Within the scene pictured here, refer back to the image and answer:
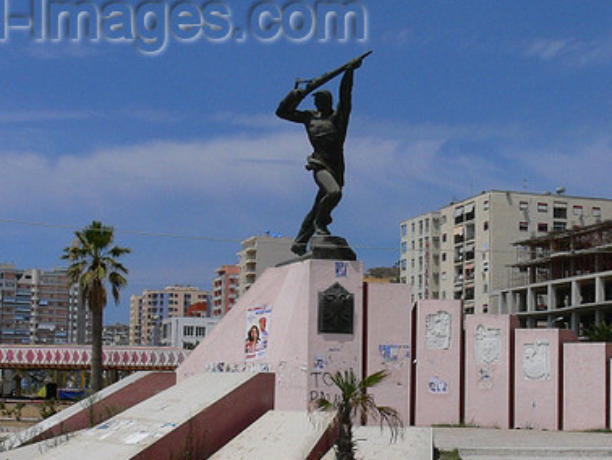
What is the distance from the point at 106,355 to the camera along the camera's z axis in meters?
54.5

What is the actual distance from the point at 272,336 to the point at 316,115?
14.6ft

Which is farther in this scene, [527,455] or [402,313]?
[402,313]

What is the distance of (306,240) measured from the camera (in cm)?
1993

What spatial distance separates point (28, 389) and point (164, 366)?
28550mm

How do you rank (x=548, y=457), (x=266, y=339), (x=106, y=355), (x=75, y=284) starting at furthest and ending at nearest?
(x=106, y=355) → (x=75, y=284) → (x=266, y=339) → (x=548, y=457)

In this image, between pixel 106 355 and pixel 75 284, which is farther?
pixel 106 355

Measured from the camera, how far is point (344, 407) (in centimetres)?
1102

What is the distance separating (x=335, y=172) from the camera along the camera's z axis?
19.5 meters

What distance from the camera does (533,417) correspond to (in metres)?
20.7

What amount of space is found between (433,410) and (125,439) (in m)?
7.13

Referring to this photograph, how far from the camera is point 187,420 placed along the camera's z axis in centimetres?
1588

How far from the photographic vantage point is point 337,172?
19542mm

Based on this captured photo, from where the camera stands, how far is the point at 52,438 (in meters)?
19.6

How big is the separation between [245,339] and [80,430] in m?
3.94

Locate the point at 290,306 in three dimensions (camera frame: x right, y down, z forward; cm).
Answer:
(-29, 146, 1841)

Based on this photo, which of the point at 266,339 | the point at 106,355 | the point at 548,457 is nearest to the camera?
the point at 548,457

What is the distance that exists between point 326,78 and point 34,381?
6325 centimetres

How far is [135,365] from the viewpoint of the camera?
181 ft

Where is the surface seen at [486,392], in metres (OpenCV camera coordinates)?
(3.86, 3.48, 20.65)

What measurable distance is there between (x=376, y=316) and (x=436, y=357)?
2109 millimetres

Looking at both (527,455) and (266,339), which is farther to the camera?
(266,339)

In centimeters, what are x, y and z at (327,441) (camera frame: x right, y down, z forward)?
(35, 340, 1551)
